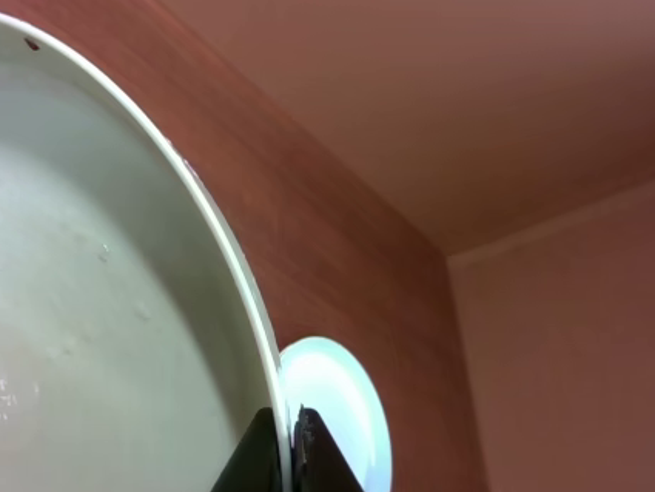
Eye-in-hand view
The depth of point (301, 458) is 7.2 centimetres.
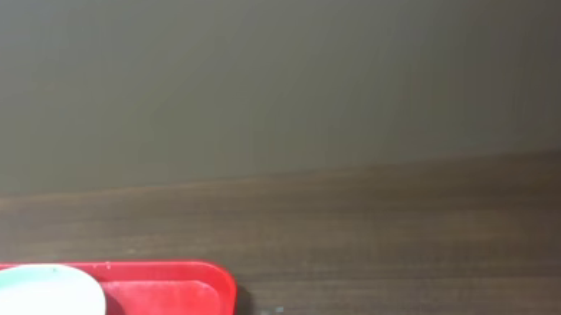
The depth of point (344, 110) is 60.3 centimetres.
